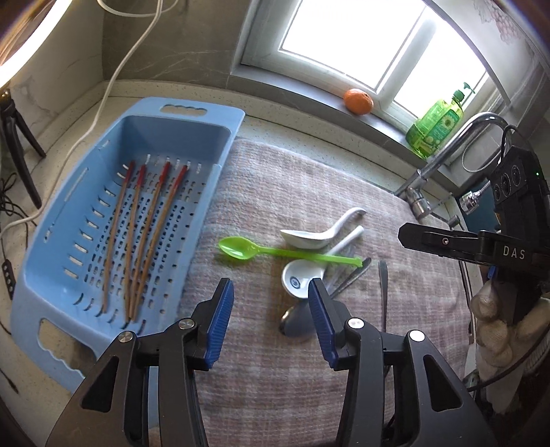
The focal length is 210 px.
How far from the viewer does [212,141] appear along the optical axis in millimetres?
262

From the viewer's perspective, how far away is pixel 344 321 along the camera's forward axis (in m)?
0.079

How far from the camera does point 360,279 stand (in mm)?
252

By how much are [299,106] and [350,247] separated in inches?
13.14

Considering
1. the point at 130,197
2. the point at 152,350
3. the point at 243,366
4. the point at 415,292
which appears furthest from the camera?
the point at 415,292

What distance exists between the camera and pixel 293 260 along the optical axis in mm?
236

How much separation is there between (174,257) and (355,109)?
18.98 inches

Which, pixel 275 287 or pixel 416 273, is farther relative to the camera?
pixel 416 273

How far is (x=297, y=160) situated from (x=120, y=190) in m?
0.271

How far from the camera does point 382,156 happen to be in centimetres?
47.8

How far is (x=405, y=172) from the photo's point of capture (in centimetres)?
50.5

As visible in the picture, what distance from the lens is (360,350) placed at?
0.060m

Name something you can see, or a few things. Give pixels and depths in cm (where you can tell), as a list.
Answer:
- faucet (453, 144)
- green bottle (437, 125): 38.1 cm
- blue slotted basket (62, 292)
- green plastic spoon (261, 250): 22.1 cm
- checked towel (309, 378): 17.4 cm

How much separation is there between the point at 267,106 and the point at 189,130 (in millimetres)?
232

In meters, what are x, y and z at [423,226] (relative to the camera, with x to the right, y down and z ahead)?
(0.120, -0.002, 0.136)

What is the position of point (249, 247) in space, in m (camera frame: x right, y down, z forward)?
(-0.023, 0.020, 0.222)

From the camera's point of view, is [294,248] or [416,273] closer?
[294,248]

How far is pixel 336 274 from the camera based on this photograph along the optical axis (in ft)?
0.798
